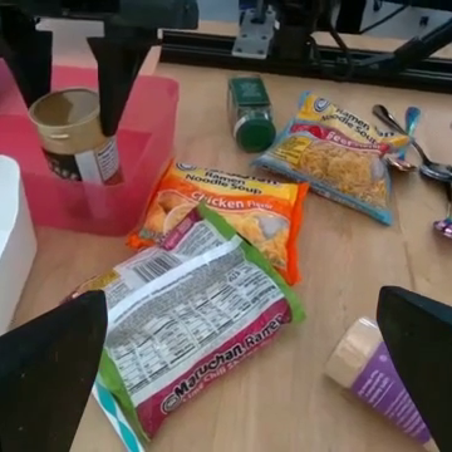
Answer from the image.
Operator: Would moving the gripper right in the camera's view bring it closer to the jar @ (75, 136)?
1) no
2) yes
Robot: 1) no
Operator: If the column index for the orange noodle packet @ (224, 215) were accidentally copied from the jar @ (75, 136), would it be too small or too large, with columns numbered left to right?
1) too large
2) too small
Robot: 2) too small
